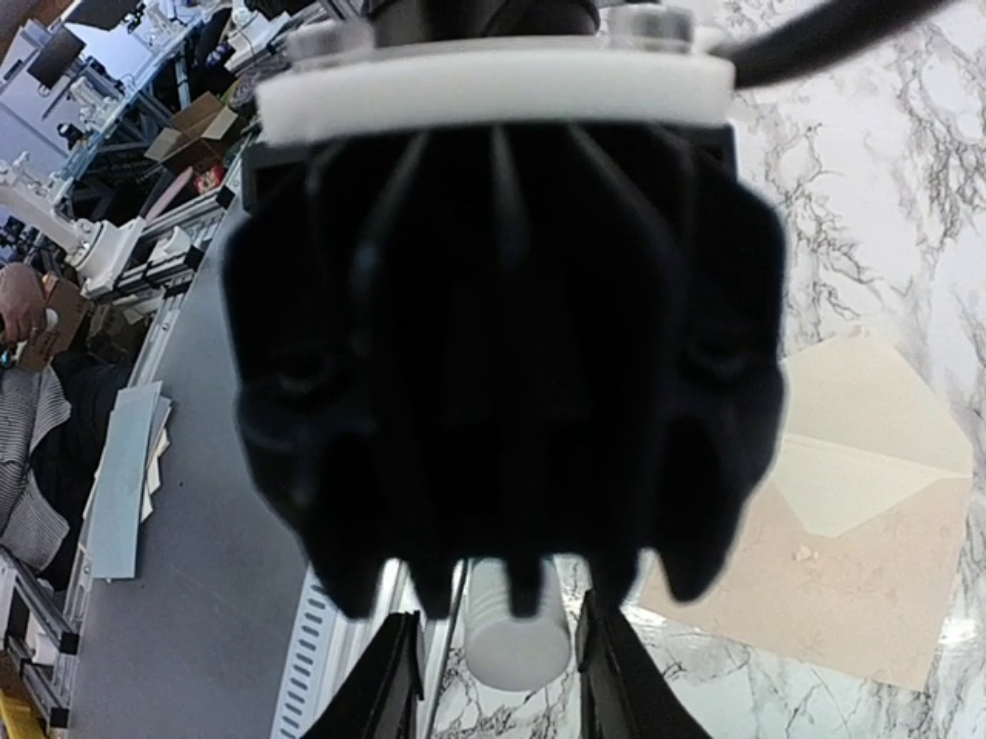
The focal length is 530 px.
Q: would 0.1 m of forward travel leave the gripper short of the envelope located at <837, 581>
a: No b: Yes
A: a
Q: What's the range from the camera to the short white cylinder located at <515, 655>?
a: 0.039 m b: 0.057 m c: 0.084 m
A: c
Q: Left or right of the claw is the envelope?
a: left b: right
A: b
